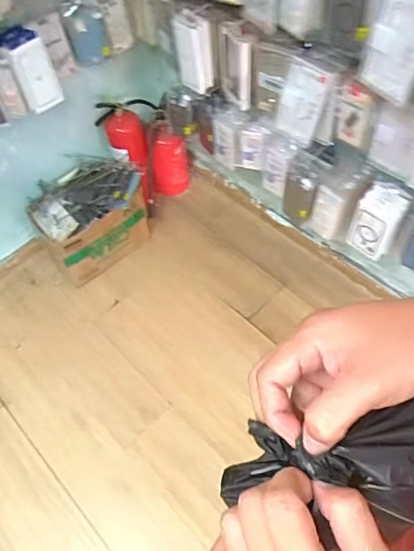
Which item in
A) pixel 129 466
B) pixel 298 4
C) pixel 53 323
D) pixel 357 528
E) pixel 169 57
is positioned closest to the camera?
pixel 357 528

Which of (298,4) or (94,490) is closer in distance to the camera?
(298,4)

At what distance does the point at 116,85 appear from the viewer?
1.716 metres

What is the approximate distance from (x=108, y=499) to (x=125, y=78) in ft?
4.568

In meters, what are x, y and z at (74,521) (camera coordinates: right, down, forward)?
(-0.346, 0.644, 1.228)

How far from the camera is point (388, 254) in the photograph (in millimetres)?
1250

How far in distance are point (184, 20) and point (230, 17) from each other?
0.123 m

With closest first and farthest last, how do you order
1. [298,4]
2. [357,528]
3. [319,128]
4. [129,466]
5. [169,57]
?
[357,528], [298,4], [319,128], [129,466], [169,57]

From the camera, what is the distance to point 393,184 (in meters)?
1.142

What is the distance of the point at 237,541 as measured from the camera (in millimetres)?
284

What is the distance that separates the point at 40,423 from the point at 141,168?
90.7 centimetres

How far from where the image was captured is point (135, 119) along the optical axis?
5.487ft

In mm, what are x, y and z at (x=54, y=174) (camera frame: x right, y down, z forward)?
(-528, -349, 1624)

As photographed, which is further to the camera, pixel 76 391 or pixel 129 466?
pixel 76 391

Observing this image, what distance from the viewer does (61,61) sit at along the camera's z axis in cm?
138.4

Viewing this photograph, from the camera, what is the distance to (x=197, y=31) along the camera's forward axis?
1197 millimetres

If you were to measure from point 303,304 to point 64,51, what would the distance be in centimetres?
108.0

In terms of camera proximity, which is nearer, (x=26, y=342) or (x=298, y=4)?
(x=298, y=4)

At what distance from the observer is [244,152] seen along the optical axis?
54.66 inches

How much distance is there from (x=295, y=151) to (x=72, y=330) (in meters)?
0.937

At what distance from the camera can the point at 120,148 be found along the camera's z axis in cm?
165.2

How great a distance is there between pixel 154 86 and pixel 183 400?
116.1 cm

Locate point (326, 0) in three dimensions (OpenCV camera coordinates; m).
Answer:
(0.227, -0.523, 0.903)
